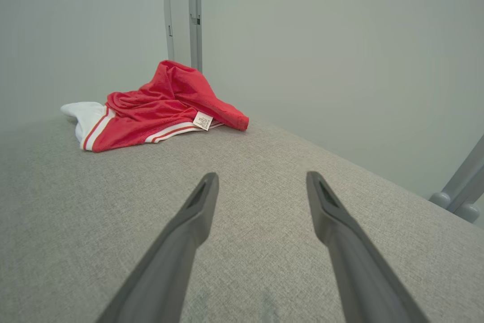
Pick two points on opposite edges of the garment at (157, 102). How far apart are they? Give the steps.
Physical size ≈ 22.8 cm
Endpoints: (68, 115), (214, 94)
Size in the image = √((214 − 68)² + (115 − 94)²) = 148 px
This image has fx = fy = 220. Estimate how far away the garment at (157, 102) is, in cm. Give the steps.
Distance from the camera = focal length × physical size / size in the image = 220 × 22.8 / 148 = 33.9 cm
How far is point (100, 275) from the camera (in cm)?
16.6
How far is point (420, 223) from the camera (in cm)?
25.0
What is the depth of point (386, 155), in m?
0.596
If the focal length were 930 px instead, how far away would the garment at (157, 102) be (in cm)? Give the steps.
Distance from the camera = focal length × physical size / size in the image = 930 × 22.8 / 148 = 143.3 cm
